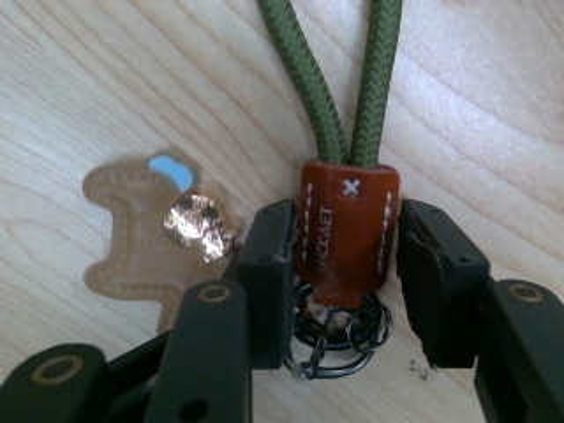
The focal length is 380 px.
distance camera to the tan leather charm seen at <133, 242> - 4 in.
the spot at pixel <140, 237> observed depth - 4 in.
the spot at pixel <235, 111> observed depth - 4 in.
